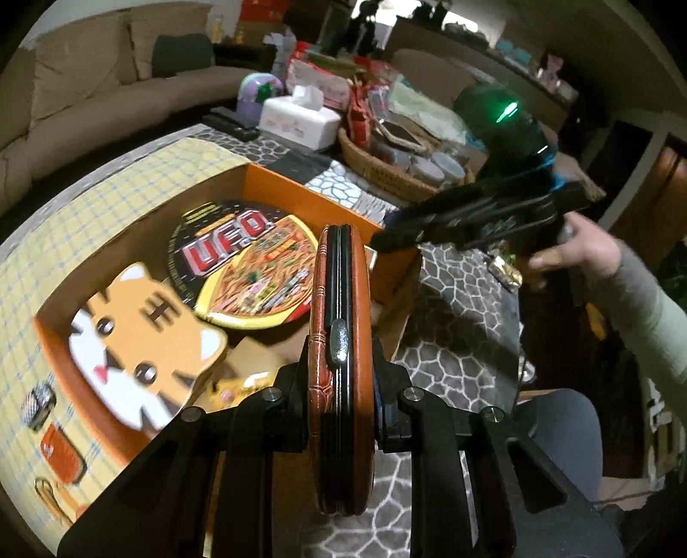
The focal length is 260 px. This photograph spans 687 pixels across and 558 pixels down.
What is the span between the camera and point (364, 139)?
52.1 centimetres

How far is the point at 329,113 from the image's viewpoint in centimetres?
50.8

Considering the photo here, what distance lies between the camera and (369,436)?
0.075m

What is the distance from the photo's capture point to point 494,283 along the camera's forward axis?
444 millimetres

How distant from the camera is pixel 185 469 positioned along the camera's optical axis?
4.7 centimetres

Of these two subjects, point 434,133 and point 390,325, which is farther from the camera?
point 434,133

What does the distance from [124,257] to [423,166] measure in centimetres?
50.6

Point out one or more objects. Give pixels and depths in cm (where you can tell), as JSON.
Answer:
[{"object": "orange box", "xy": [300, 185]}, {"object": "round brown-and-black compact case", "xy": [341, 344], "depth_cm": 8.9}, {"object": "white tissue box", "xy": [300, 120], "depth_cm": 48.3}, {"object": "red packet", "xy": [62, 451]}, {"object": "wicker basket", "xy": [386, 168], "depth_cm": 44.2}, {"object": "bowl", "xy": [244, 271], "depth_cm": 23.3}]

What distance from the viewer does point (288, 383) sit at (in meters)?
0.091

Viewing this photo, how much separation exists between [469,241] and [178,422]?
0.541ft

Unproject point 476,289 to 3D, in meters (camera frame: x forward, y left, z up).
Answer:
(0.414, -0.232, -0.022)

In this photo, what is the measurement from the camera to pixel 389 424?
73mm

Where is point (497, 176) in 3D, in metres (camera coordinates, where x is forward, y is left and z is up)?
(0.176, -0.126, 0.081)

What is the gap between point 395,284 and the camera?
308 mm

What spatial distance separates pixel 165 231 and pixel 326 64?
55.6 cm

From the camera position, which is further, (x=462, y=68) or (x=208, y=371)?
(x=462, y=68)

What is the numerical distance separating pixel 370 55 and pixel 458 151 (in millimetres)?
2790

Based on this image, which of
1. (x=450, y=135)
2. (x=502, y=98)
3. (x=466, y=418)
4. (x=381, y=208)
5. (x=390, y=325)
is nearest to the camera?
(x=466, y=418)
